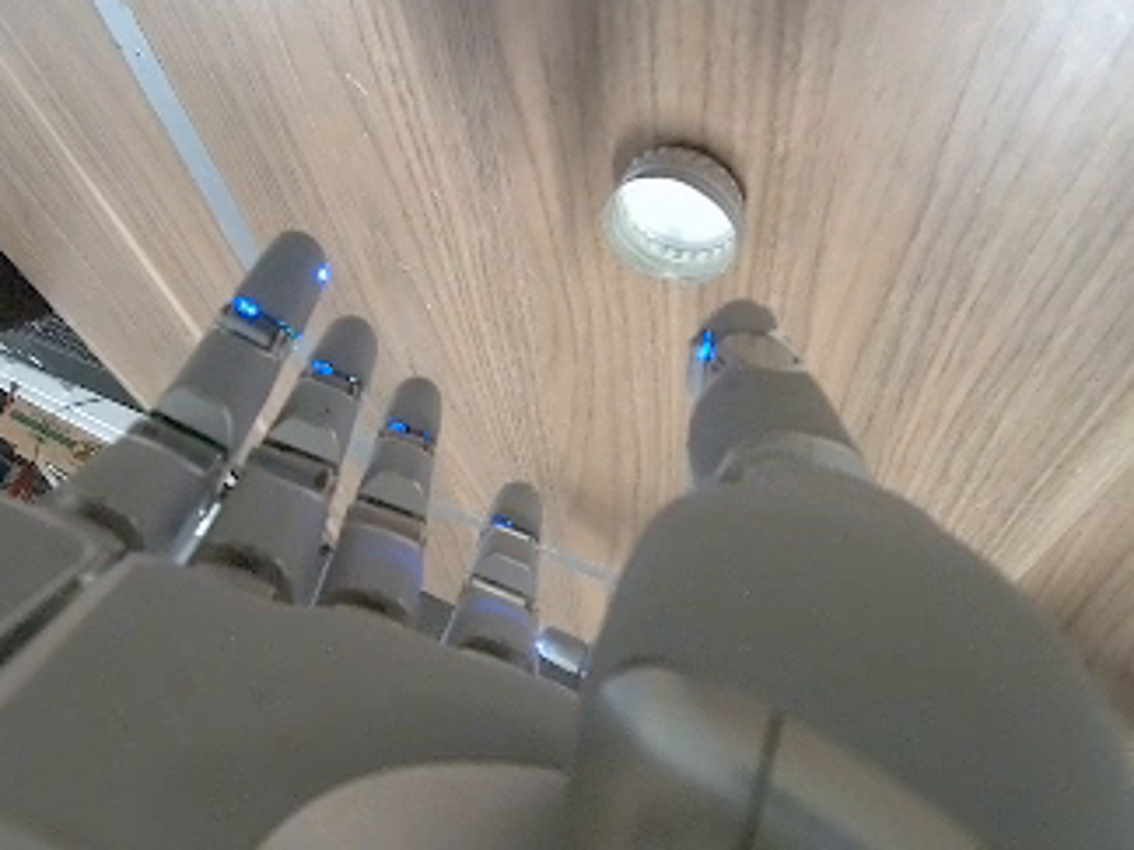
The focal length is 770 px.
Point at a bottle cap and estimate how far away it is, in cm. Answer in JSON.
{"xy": [673, 211], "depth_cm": 21.7}
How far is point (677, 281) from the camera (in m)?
0.240
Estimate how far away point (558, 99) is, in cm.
22.2
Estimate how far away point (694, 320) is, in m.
0.269
